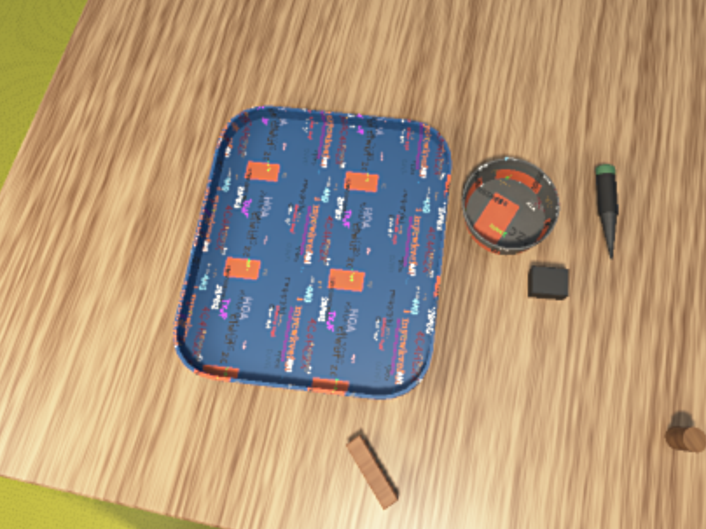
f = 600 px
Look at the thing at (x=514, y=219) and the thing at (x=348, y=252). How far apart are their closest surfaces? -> 1.3 cm.
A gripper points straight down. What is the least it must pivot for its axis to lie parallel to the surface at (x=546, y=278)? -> 90 deg.
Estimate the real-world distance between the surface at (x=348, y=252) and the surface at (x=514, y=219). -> 15.4 cm.
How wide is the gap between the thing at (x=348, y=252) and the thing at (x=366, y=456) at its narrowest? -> 2.8 cm.
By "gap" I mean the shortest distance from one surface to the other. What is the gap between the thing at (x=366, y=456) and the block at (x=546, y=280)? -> 18.2 cm.
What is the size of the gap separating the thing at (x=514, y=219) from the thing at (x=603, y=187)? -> 4.4 cm.
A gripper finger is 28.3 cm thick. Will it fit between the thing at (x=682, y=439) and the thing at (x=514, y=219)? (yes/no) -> No.
